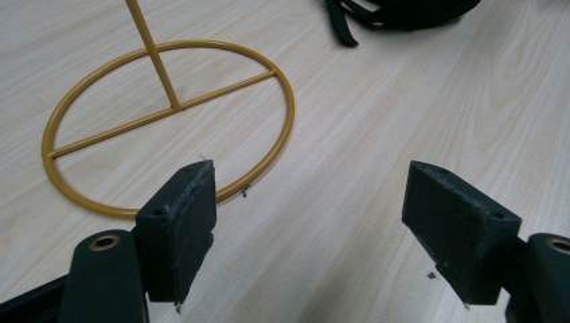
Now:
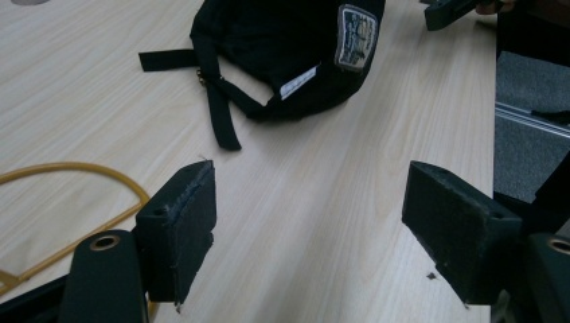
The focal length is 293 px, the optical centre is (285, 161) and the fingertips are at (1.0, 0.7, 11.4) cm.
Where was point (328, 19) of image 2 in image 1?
out of view
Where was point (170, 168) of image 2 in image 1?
[293, 54]
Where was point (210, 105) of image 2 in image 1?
[329, 12]
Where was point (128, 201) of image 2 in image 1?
[258, 71]
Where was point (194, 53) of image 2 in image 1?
out of view
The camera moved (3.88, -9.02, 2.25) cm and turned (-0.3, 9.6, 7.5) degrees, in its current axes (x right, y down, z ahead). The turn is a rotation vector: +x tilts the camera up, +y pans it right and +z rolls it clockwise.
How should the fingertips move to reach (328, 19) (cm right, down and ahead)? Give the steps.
Same point in image 1: out of view, so can't triangulate
Estimated depth ~ 30.6 cm
Right of the camera ~ 4.6 cm
Down from the camera ~ -15.0 cm
From the fingertips = (right, down, depth) - fingertips = (4.6, -15.0, 30.6) - (1.0, 0.7, 11.4) = (3.6, -15.7, 19.2) cm
Would closing now pinch that exact spot? no
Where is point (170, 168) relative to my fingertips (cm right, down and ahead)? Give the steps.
Same point in image 1: (293, 54)
Lens distortion: small
With the camera's turn undone = (293, 54) rotated by (0.3, -9.6, -7.5) degrees = (229, 54)
Shift in y = 54 - 168 = -114 px
Pixels from centre = 54 - 161 = -107 px
Depth = (focal length * move down - pixels from centre * move ahead) / shift = (293 * (-9.02) - (-107) * 2.25) / (-114) = (-2642.86 - (-240.75)) / (-114) = -2402.11 / (-114) = 21.1 cm
Right of the camera = (x - centre x) * depth / focal length = (170 - 285) * 21.1 / 293 = -8.3 cm
Down from the camera = (y - centre y) * depth / focal length = (168 - 161) * 21.1 / 293 = 0.5 cm
From the fingertips = (right, down, depth) - fingertips = (-8.3, 0.5, 21.1) - (1.0, 0.7, 11.4) = (-9.3, -0.2, 9.7) cm
Would closing now pinch that exact spot? no
